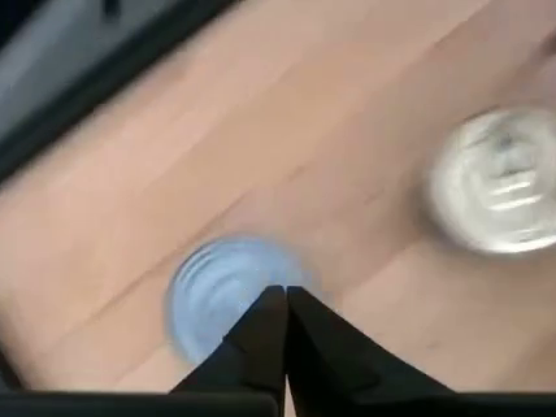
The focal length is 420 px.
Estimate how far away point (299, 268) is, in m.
0.277
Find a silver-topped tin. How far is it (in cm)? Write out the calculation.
Pixel: (516, 195)
Edge pixels: (501, 110), (526, 250)
Apparent span = sqrt((526 - 501)^2 + (250 - 110)^2) = 142 px
Physical span: about 7.9 cm
Depth = focal length * physical span / apparent span = 420 * 7.9 / 142 = 23.4 cm
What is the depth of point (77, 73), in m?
0.301
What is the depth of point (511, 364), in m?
0.258
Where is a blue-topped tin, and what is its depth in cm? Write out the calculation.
Pixel: (212, 292)
Edge pixels: (167, 329), (282, 247)
Apparent span = sqrt((282 - 167)^2 + (329 - 247)^2) = 141 px
Physical span: about 9.4 cm
Depth = focal length * physical span / apparent span = 420 * 9.4 / 141 = 28.0 cm
